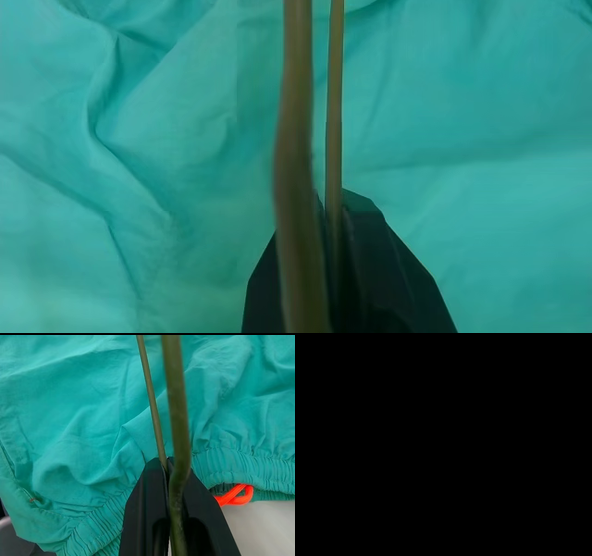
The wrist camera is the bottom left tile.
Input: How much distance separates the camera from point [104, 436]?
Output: 12.7 cm
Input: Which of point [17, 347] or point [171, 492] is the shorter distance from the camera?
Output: point [171, 492]
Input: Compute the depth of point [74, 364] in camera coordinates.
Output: 15.3 cm
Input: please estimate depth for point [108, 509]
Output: 10.6 cm
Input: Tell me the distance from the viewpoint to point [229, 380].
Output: 11.6 cm
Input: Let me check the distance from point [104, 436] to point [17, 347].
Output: 12.3 cm
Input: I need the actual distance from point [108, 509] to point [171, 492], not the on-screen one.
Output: 5.3 cm
